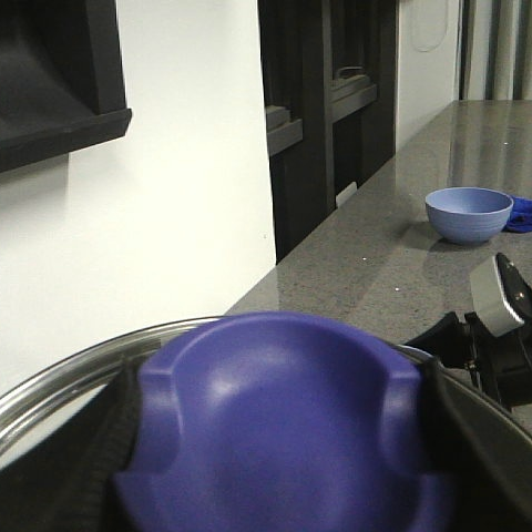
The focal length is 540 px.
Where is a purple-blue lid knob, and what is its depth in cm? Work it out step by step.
Pixel: (278, 423)
Edges: (141, 422), (417, 422)
Size in pixels = 417 - 141 = 276 px
Real size ≈ 4.7 cm
Depth = focal length × real size / size in pixels = 540 × 4.7 / 276 = 9.2 cm
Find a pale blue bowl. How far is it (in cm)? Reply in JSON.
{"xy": [468, 215], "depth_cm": 89.5}
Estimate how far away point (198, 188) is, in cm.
68.8
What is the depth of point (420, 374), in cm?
9.9
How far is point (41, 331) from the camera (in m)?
0.494
